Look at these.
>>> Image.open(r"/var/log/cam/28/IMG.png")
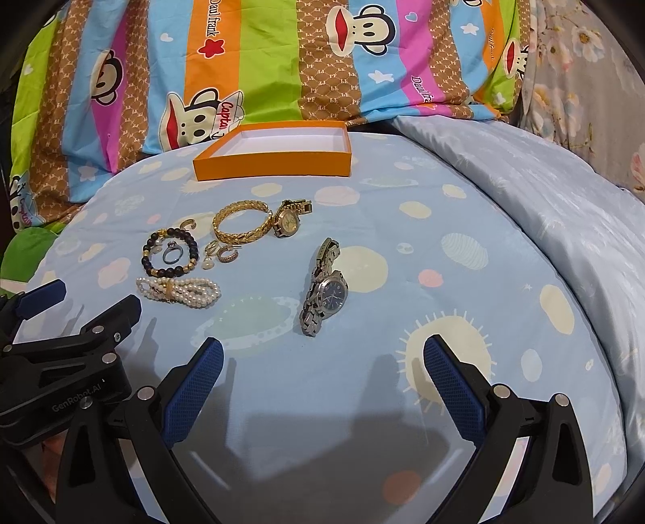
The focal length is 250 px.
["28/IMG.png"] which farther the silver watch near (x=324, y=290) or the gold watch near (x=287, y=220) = the gold watch
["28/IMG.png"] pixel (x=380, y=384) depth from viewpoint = 12.2 centimeters
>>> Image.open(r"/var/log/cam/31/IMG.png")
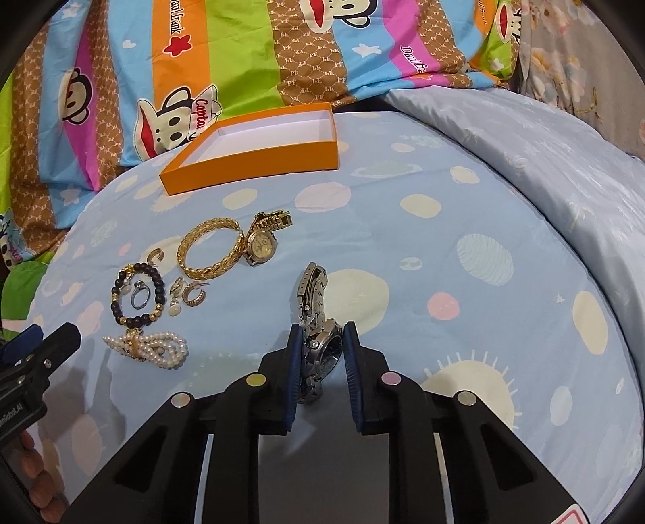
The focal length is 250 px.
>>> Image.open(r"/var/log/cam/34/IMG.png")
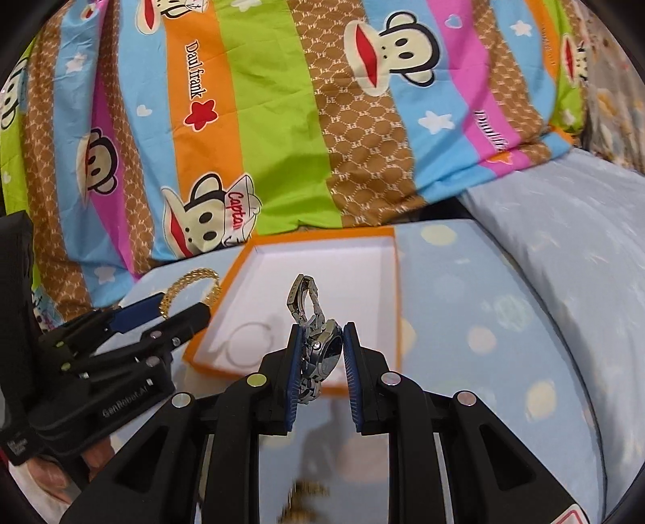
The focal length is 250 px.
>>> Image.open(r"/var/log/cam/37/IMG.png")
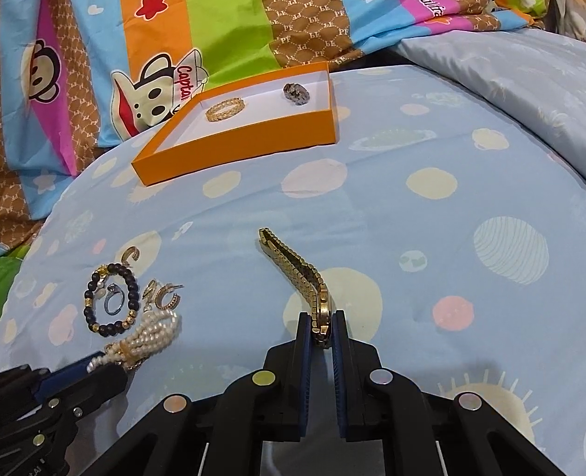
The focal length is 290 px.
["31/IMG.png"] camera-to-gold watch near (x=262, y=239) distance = 16.7 centimeters
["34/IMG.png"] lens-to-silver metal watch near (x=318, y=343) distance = 10.6 centimeters
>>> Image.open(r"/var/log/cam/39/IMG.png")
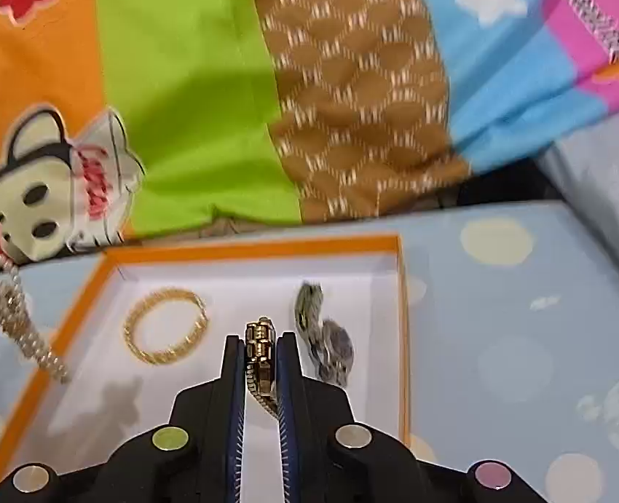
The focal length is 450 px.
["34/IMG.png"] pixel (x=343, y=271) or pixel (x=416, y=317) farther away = pixel (x=343, y=271)
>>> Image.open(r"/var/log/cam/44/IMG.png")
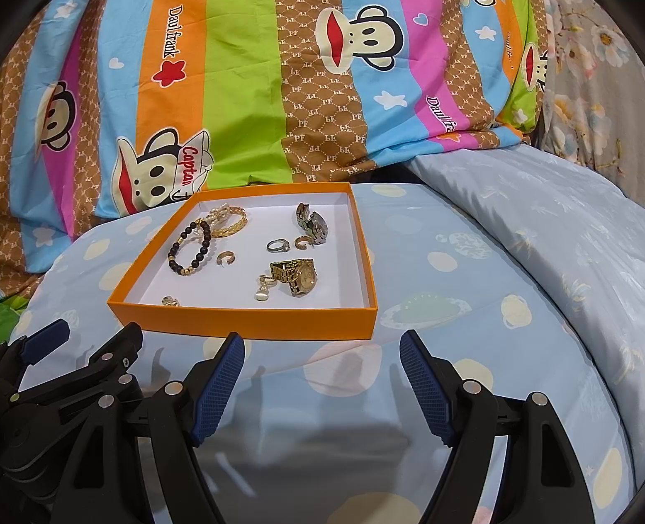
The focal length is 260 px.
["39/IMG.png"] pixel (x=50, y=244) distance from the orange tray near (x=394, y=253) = 31.1 centimeters
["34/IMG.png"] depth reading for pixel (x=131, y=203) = 45.5 centimeters
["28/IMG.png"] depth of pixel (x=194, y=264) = 18.2 centimeters
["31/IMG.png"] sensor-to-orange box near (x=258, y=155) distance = 22.4 centimeters
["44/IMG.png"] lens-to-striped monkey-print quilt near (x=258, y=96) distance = 37.3 centimeters
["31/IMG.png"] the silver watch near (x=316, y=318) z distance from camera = 12.8 centimeters
